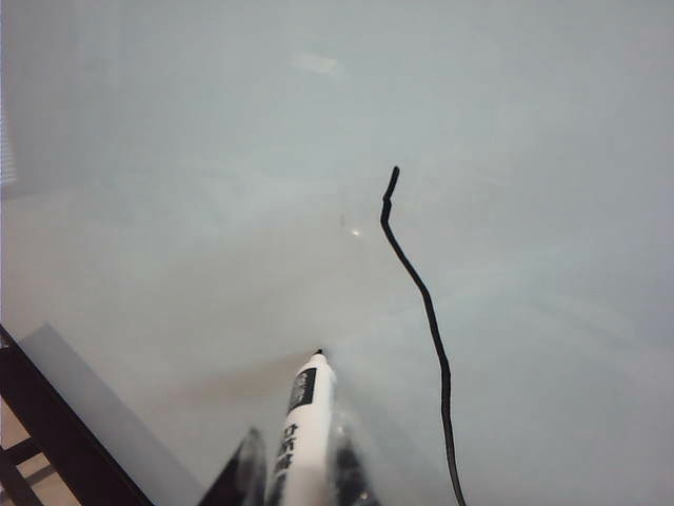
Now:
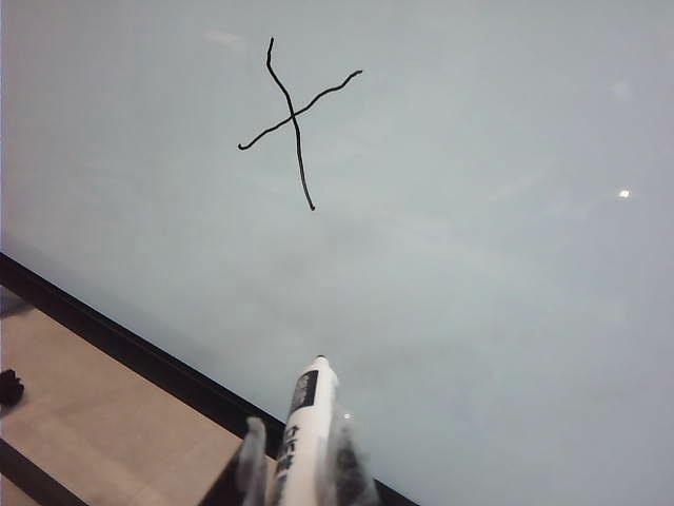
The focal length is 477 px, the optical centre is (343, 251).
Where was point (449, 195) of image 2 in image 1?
out of view
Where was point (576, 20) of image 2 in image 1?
out of view
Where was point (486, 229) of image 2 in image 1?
out of view
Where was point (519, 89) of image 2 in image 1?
out of view
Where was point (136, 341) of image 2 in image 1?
out of view
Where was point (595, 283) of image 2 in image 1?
out of view
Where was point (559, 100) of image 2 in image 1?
out of view
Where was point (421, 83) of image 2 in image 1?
out of view
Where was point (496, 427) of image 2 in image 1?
out of view
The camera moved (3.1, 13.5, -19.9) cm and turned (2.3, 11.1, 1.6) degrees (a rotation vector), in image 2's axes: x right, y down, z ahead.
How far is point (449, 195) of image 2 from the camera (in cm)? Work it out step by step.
Same point in image 1: out of view, so can't triangulate
Depth by eye ≈ 32.1 cm
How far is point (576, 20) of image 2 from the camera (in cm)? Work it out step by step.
Same point in image 1: out of view, so can't triangulate
Depth by eye ≈ 26.8 cm
